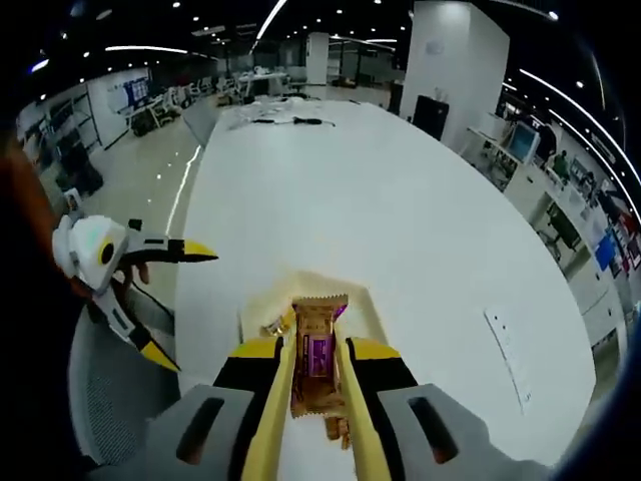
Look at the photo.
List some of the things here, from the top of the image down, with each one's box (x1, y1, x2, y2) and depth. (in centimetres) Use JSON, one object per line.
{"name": "computer monitor", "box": [251, 79, 270, 96], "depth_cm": 399.2}
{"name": "black office chair", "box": [388, 83, 404, 115], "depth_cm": 254.2}
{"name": "black office chair", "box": [413, 95, 450, 140], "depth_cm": 187.8}
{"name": "gray mesh chair", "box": [182, 98, 220, 147], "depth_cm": 83.9}
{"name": "cream plastic tray", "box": [240, 271, 387, 344], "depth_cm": 31.6}
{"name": "brown wrapped snack", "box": [291, 296, 348, 417], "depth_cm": 10.8}

